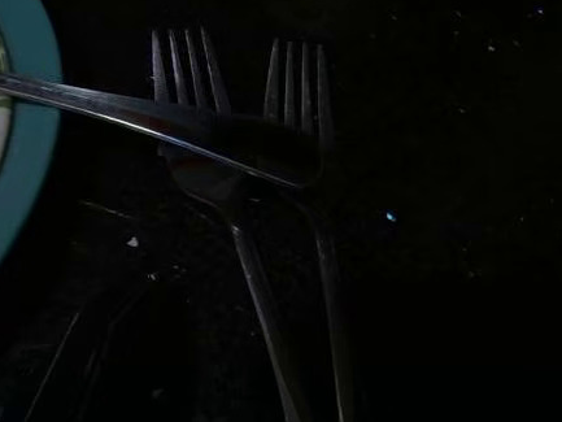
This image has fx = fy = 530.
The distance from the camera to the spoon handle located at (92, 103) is 124 millimeters.
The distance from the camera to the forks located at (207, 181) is 126 millimeters.
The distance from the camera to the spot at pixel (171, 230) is 122 millimeters.
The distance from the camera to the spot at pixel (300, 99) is 166 millimeters.
